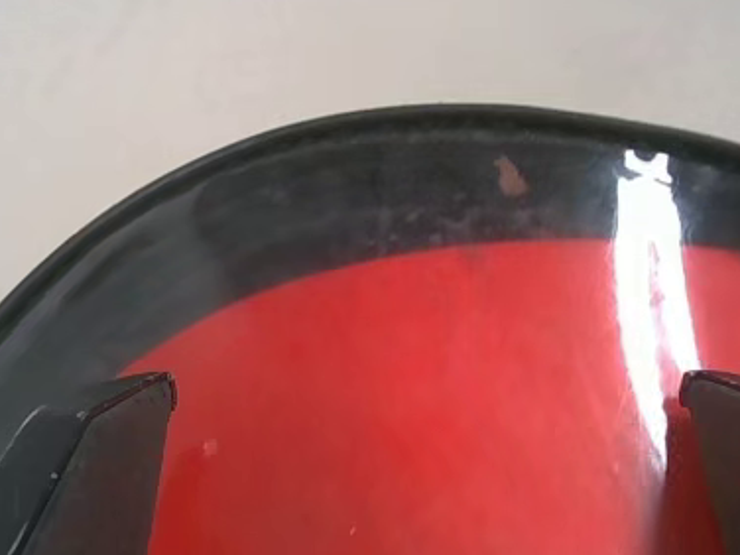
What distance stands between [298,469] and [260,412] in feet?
0.03

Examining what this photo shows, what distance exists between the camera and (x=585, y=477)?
0.334 ft

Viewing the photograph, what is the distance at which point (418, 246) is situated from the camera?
125mm

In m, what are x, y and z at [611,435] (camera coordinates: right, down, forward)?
(0.033, 0.022, 0.105)

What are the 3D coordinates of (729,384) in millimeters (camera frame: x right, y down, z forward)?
(45, 13, 95)

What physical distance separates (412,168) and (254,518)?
65 mm

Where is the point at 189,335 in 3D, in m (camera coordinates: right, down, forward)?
(-0.028, 0.009, 0.119)

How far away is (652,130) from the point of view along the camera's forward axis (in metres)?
0.14

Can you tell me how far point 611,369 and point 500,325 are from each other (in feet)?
0.06

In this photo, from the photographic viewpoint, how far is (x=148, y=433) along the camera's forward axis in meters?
0.09

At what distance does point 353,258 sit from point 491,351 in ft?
0.09

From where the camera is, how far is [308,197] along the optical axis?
134 mm

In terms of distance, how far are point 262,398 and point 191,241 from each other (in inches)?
1.32

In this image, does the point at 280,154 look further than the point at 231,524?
Yes

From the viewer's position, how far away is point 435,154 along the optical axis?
135mm

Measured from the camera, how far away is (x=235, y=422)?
109 mm

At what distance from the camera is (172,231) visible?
13.1 cm

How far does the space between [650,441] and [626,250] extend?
0.03m

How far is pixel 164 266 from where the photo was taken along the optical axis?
127mm
